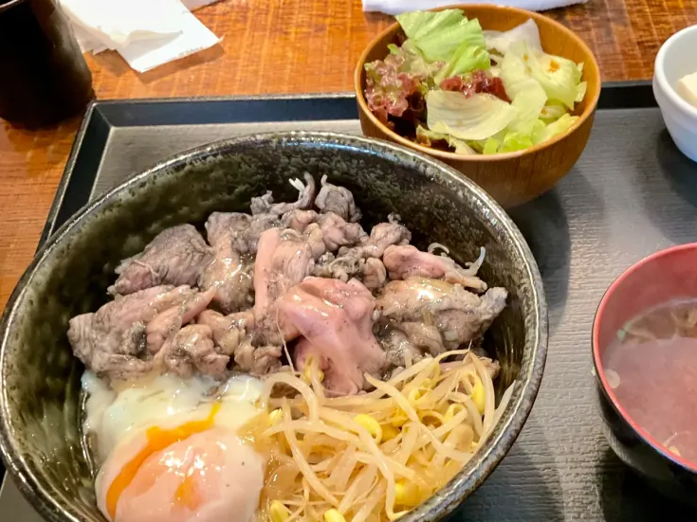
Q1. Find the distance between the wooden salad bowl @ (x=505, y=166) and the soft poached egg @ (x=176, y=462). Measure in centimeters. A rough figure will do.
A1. 18 centimeters.

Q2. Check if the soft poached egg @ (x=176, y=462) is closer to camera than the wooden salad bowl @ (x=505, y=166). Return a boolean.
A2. True

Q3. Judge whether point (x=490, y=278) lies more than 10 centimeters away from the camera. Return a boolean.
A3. True

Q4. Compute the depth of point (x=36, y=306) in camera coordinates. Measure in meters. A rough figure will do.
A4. 0.33 meters.

